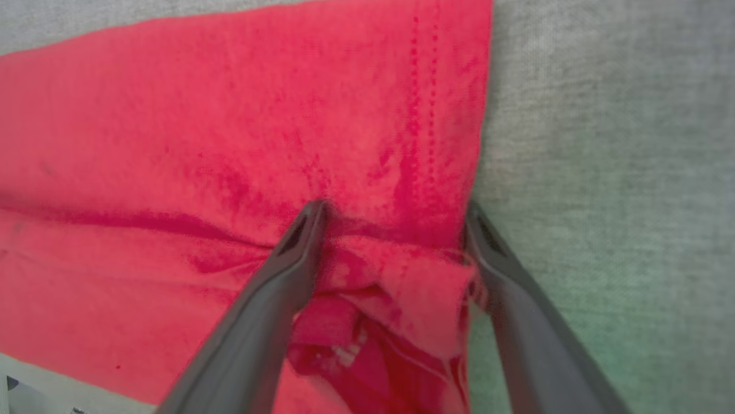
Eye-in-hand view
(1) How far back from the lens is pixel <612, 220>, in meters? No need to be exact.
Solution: Roughly 0.08 m from the viewpoint.
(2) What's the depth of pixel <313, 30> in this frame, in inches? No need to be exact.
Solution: Maybe 4 in.
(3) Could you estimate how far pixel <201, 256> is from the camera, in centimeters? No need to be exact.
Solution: Approximately 13 cm.
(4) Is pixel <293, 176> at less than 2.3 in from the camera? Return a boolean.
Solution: false
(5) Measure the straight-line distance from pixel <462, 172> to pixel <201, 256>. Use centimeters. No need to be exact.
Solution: It comes to 10 cm.
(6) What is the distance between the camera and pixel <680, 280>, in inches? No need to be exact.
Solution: Close to 3 in.
